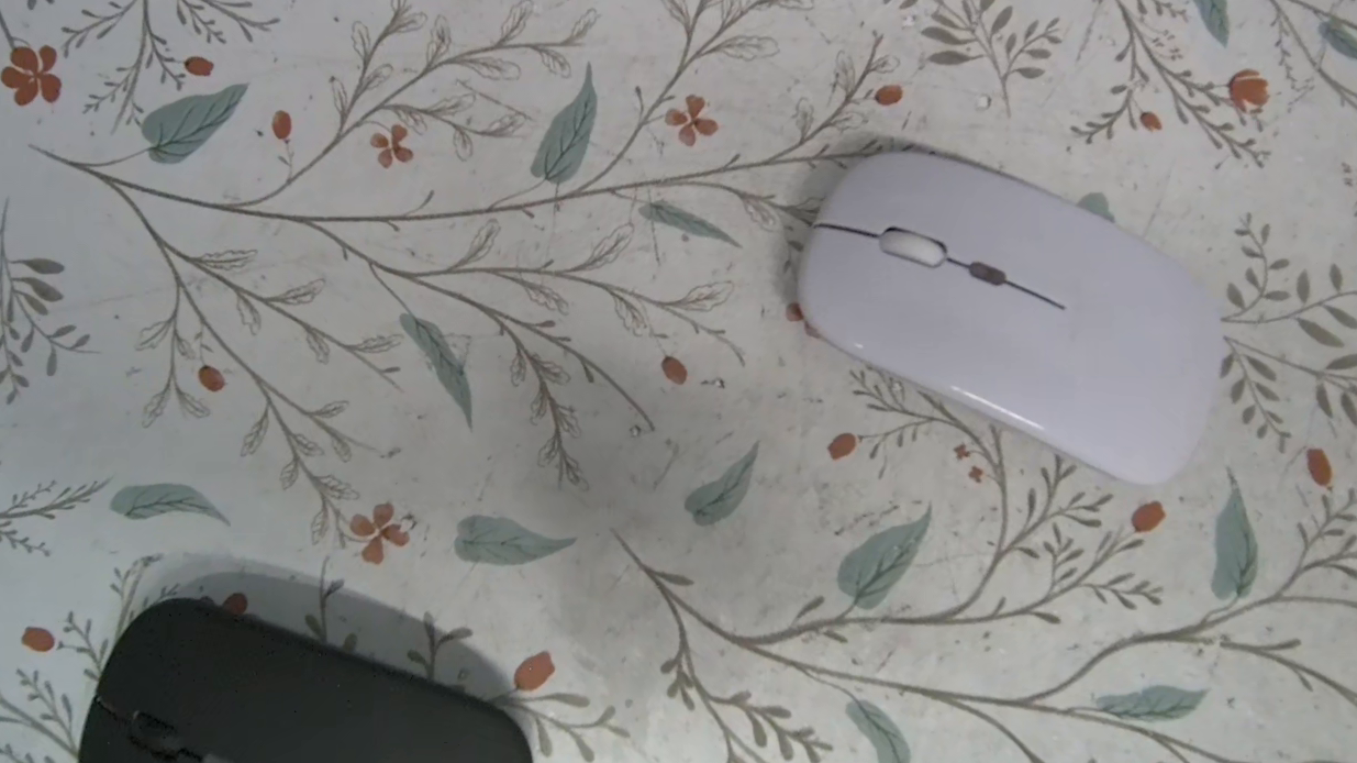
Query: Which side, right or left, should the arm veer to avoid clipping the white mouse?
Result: left
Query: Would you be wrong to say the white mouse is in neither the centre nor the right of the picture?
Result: yes
